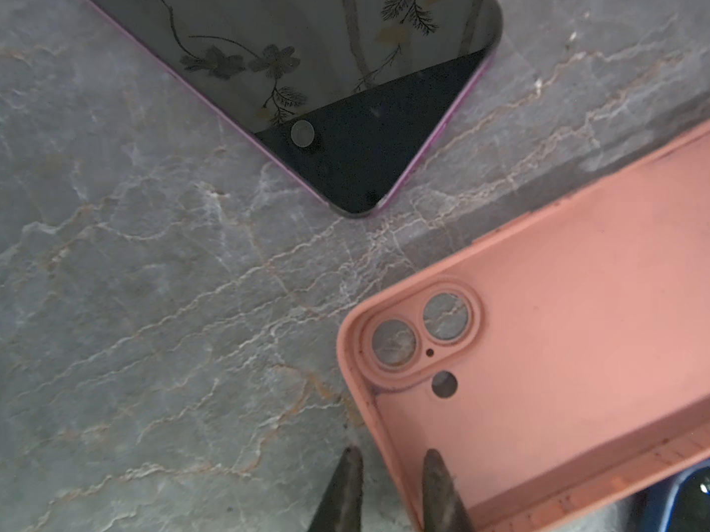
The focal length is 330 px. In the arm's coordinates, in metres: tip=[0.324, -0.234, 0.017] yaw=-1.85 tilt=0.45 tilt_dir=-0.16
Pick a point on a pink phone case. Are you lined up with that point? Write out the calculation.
Pink phone case: at (662, 301)
Going straight down, the gripper lands at: (390, 460)
Offset right in the image ≈ 0.078 m
Offset up in the image ≈ 0.043 m
Image right, in the arm's axes = (cos(yaw), sin(yaw)) = (cos(-1.85), sin(-1.85)) = (-0.276, -0.961)
Image up, in the arm's axes = (-sin(yaw), cos(yaw)) = (0.961, -0.276)
Move = offset right * image right + offset up * image up = 0.078 * (-0.276, -0.961) + 0.043 * (0.961, -0.276) = (0.020, -0.087) m
Target = tip + move = (0.324, -0.234) + (0.020, -0.087) = (0.344, -0.321) m
Distance to move = sqrt(0.020^2 + (-0.087)^2) = 0.089 m
Lined up (within 0.02 m)? 0.089 >= 0.02, so no
